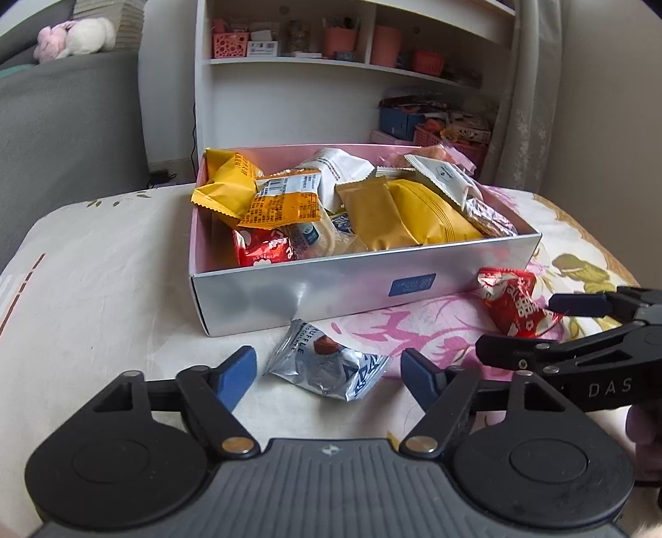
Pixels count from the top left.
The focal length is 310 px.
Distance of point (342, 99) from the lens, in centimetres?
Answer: approx. 106.1 centimetres
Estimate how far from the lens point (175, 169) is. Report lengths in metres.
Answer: approx. 0.978 metres
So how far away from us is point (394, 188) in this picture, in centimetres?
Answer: approx. 24.0 centimetres
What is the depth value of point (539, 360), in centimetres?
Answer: approx. 11.9 centimetres
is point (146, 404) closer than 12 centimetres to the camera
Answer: yes
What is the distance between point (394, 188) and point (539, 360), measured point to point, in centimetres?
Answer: approx. 16.8 centimetres
